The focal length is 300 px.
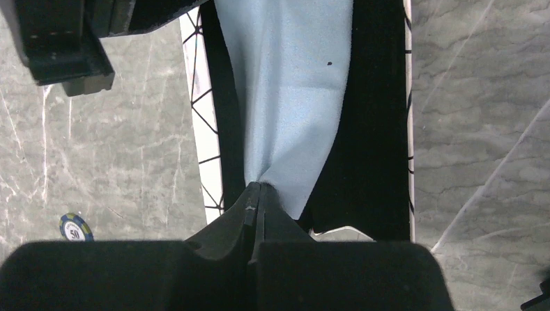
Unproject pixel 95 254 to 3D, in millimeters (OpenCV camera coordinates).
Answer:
(-19, 11, 32)

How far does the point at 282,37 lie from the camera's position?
0.140 meters

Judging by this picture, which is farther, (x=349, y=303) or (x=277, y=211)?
(x=277, y=211)

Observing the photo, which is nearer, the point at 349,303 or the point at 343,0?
the point at 349,303

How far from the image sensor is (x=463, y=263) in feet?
0.493

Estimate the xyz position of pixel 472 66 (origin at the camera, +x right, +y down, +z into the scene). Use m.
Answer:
(0.082, -0.037, 0.125)

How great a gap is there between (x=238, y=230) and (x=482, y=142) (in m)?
0.114

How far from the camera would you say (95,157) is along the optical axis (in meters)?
0.233

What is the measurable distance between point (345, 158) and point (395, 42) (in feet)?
0.191

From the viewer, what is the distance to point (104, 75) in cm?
6.9

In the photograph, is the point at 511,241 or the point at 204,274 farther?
the point at 511,241

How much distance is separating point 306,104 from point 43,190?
0.880ft

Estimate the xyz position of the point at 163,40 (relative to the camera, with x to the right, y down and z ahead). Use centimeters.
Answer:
(-6.6, -6.8, 17.7)

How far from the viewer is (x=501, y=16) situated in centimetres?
11.6

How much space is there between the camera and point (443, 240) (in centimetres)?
15.1

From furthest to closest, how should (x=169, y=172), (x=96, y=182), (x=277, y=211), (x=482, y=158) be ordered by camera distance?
(x=96, y=182) > (x=169, y=172) > (x=482, y=158) > (x=277, y=211)

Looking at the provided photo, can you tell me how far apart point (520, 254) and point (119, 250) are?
17.2cm

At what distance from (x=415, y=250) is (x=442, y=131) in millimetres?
121

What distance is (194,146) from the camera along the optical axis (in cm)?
19.2

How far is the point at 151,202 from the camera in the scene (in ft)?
0.731

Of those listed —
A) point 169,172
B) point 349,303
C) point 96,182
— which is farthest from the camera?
point 96,182

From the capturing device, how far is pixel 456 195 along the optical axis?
5.59 inches

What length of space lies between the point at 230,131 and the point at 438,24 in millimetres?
104
